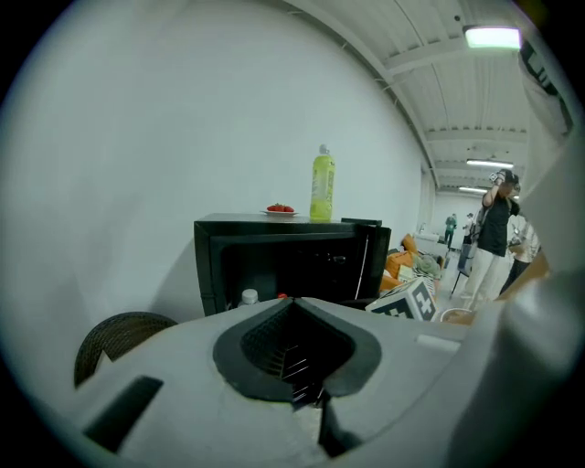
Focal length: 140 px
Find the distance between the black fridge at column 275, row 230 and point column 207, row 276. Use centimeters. I'd say 12 cm.
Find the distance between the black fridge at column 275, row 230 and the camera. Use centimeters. Maybe 22 cm.
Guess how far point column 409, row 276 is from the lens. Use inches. Around 44 in.
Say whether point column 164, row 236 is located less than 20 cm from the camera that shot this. no
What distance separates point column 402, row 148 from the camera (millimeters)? 1494 mm from the camera.
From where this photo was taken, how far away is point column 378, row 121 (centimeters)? 106 cm.
